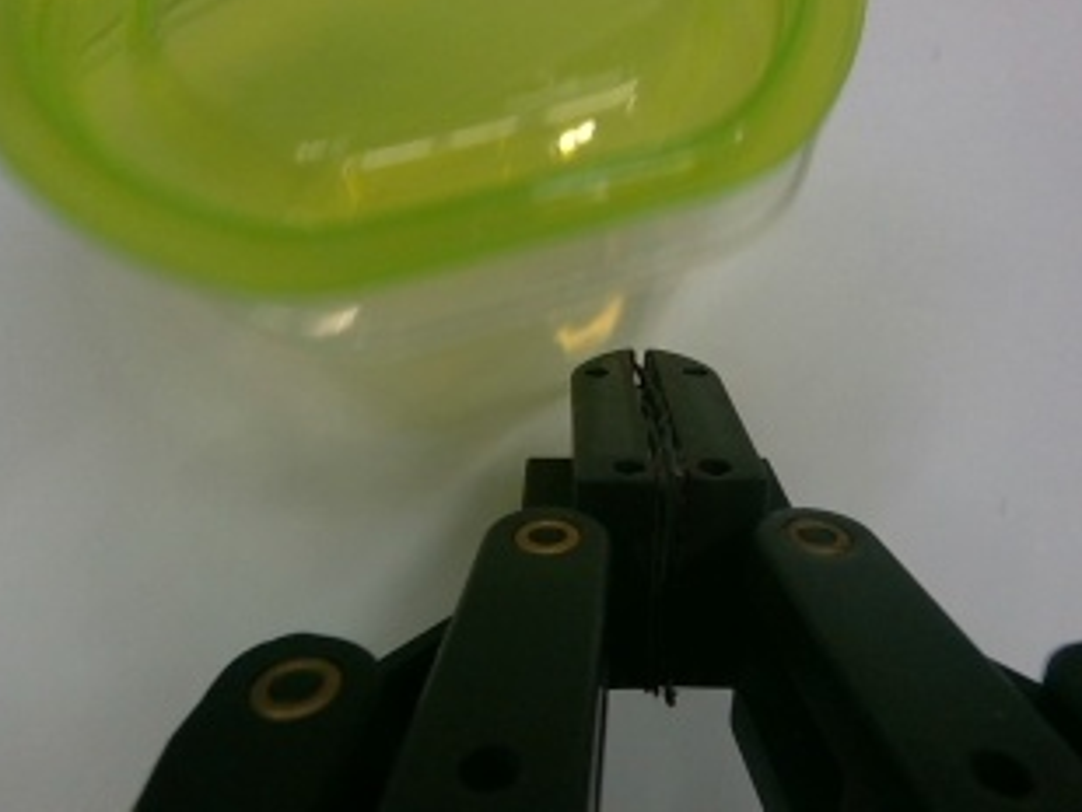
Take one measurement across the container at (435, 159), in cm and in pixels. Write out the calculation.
Physical span ≈ 14.9 cm
Opposite edges: (36, 190), (793, 190)
Span in the image = 793 - 36 = 757 px
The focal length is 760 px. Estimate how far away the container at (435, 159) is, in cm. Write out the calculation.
Distance from the camera = focal length · physical span / span in the image = 760 · 14.9 / 757 = 15.0 cm
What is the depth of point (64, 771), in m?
0.106
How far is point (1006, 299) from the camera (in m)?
0.141
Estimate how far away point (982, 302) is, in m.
0.141
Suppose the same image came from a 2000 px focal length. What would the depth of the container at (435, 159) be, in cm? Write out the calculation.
Distance from the camera = focal length · physical span / span in the image = 2000 · 14.9 / 757 = 39.4 cm
